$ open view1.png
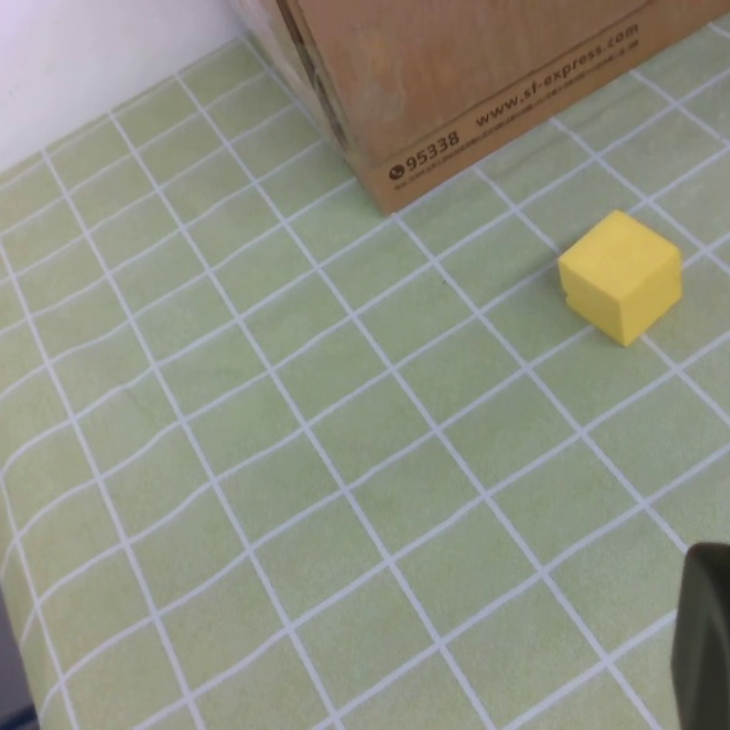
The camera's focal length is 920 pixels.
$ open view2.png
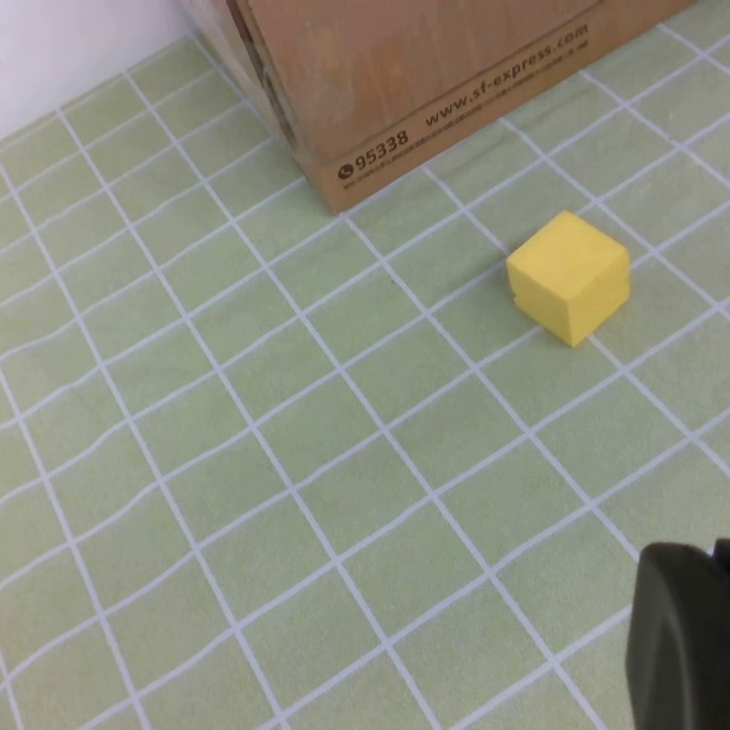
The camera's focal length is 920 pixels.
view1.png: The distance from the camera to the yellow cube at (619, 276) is 381 millimetres.
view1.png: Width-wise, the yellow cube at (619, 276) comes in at 48 millimetres.
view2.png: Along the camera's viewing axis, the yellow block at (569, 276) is 380 millimetres out.
